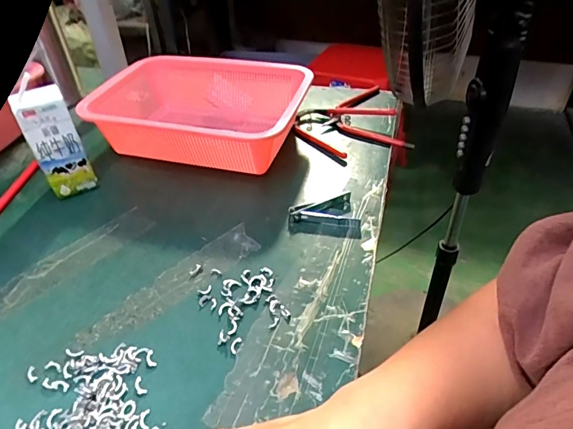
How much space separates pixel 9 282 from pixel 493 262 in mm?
1415

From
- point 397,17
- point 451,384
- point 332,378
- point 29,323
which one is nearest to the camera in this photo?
point 451,384

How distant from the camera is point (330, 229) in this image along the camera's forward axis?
17.72 inches

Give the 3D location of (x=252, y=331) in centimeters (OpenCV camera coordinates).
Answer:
(-2.8, 9.8, 35.9)

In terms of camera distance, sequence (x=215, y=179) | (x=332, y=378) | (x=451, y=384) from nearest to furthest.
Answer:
(x=451, y=384) < (x=332, y=378) < (x=215, y=179)

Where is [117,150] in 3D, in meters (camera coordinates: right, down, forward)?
(-0.220, -0.083, 0.556)

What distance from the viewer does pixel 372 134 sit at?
577mm

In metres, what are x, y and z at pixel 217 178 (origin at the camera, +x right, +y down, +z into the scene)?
(-0.084, -0.044, 0.524)

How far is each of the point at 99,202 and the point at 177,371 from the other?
0.819 ft

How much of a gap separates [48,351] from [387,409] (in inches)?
10.82

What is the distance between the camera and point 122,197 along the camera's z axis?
49.8cm

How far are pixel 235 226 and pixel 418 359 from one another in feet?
0.79

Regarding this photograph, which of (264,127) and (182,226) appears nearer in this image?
(182,226)

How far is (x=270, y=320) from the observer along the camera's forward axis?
0.37 m

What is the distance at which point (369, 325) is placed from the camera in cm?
117.8

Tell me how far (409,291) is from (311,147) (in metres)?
0.76

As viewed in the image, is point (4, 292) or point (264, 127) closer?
point (4, 292)

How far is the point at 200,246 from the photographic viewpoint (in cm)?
43.7

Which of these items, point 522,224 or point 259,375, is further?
point 522,224

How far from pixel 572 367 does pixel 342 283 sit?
0.21 meters

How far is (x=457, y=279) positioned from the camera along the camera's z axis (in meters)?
1.32

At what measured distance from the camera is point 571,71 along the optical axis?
6.771 ft

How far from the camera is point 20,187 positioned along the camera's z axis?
0.51 m
